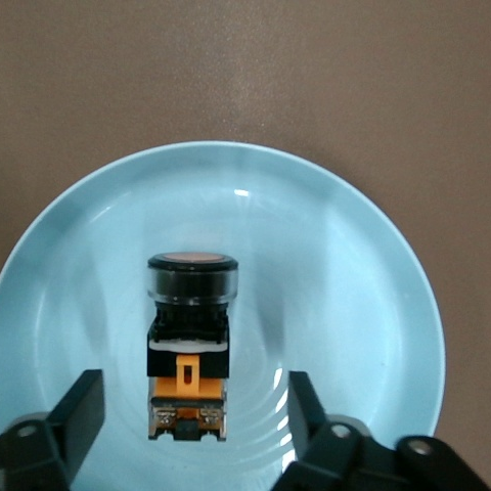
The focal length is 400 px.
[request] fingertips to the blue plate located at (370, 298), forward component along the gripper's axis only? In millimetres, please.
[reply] 7 mm
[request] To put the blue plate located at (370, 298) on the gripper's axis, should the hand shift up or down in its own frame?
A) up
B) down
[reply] A
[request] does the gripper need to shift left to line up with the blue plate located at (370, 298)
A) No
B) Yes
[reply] A
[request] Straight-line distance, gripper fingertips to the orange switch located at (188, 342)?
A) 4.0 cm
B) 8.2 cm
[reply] A
